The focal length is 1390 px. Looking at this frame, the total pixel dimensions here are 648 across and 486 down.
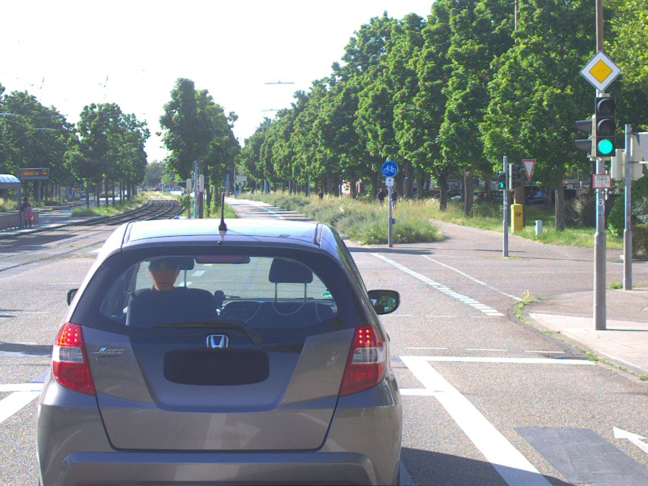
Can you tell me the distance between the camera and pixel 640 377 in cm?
1401

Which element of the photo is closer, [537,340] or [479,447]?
[479,447]

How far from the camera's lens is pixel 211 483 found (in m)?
5.90

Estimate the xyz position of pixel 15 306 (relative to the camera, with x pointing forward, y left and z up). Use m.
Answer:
(23.28, 5.18, -1.06)

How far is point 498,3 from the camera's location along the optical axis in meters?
66.4

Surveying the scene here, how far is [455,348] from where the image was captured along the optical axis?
16738 millimetres

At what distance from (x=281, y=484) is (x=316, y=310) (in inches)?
66.5

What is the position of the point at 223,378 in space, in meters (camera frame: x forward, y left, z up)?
(6.02, 0.43, -0.58)

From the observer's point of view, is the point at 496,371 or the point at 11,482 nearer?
the point at 11,482

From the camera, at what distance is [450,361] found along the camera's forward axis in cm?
1508

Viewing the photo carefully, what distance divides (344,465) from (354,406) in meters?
0.26

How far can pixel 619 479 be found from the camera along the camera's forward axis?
8377mm

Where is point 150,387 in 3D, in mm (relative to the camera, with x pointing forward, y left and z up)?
(5921, 742, -614)

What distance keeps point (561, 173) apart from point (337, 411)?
1930 inches

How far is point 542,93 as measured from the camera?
5319 centimetres

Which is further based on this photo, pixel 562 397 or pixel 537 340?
pixel 537 340

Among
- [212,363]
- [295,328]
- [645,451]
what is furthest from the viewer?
[645,451]

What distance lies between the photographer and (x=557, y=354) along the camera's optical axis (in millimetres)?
16477

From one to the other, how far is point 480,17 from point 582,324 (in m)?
48.6

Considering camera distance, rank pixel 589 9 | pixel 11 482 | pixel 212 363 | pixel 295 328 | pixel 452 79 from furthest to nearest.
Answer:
pixel 452 79 > pixel 589 9 > pixel 11 482 > pixel 295 328 > pixel 212 363

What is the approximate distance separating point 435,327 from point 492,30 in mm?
48783

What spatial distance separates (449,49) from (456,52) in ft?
2.18

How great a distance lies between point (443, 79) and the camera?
7639 centimetres
